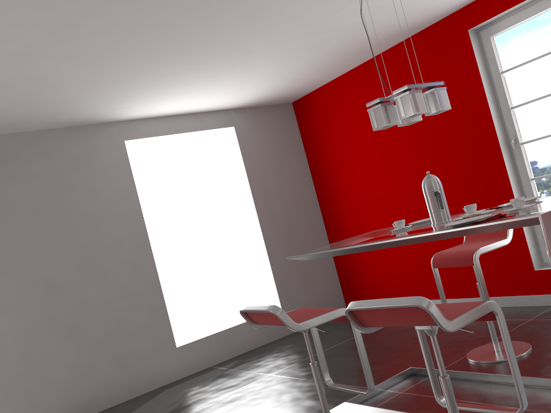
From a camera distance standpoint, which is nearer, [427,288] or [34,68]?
[34,68]

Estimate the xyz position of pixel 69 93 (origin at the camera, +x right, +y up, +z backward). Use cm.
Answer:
(-159, 88, -433)

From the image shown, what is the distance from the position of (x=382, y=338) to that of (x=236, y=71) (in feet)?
8.81

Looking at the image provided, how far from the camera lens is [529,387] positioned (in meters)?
3.11

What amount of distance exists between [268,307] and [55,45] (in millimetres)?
2081

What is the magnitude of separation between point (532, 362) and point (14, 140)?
4462 millimetres

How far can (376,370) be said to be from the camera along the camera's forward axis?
4.12 metres

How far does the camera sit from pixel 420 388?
3525 mm

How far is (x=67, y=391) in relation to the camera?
4.88 metres

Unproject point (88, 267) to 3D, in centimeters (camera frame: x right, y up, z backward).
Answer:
(-172, -56, -516)

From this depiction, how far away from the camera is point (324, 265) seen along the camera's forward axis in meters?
6.69

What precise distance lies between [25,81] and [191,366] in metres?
3.10

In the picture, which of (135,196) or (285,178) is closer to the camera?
(135,196)

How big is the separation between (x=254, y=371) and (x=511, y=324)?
218cm

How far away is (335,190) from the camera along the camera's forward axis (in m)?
6.52

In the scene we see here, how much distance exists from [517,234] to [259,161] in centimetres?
286

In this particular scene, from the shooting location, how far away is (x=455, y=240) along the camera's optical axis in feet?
17.4

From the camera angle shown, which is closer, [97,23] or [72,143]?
[97,23]

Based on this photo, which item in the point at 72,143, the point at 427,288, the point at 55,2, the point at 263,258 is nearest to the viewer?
the point at 55,2

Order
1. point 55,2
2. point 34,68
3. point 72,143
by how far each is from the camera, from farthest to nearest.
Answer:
point 72,143
point 34,68
point 55,2

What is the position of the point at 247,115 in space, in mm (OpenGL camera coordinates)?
(-324, 1044, -6447)

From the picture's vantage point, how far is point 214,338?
5.74m

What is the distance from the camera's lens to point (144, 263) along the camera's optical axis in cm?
547
